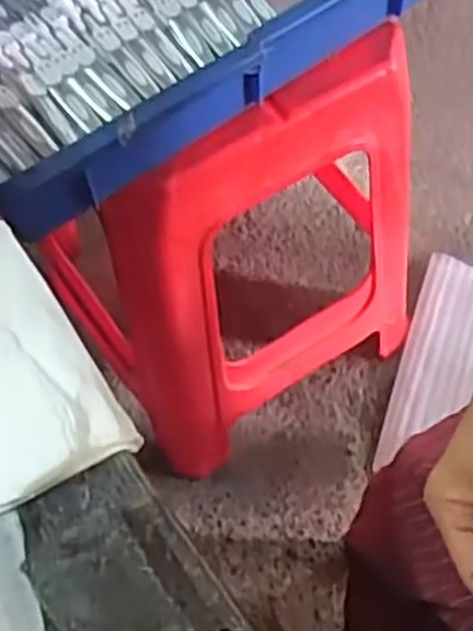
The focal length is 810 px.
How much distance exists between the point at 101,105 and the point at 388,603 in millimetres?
392

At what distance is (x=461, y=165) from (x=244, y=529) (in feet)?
1.986

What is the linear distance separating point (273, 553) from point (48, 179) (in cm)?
54.5

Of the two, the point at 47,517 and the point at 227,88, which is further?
the point at 227,88

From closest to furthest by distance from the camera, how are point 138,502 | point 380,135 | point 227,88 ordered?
1. point 138,502
2. point 227,88
3. point 380,135

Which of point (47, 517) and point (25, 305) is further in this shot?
point (25, 305)

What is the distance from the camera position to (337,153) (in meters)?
0.678

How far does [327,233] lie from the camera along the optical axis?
109.7cm

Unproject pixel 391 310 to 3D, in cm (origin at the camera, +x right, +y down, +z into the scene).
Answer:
(17.8, -0.5, 91.9)

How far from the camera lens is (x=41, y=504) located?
1.085 feet

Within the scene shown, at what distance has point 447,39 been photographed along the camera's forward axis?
1231 millimetres

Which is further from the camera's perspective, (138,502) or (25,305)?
(25,305)

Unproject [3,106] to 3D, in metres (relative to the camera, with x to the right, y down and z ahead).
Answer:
(-0.159, -0.144, 0.598)

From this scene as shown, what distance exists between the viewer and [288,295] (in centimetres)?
105.3

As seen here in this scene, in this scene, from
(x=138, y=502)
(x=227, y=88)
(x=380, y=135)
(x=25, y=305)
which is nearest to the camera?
(x=138, y=502)

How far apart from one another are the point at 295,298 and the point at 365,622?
0.624 meters

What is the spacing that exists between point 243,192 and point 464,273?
494 millimetres

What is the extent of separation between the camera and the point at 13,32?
2.058 feet

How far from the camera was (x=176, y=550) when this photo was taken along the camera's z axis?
1.033 ft

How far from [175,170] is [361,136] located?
0.576 ft

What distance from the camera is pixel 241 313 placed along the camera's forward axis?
3.383 ft

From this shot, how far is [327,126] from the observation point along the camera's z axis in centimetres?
64.6

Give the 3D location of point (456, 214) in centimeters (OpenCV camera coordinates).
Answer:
(30.3, -13.8, 110.2)
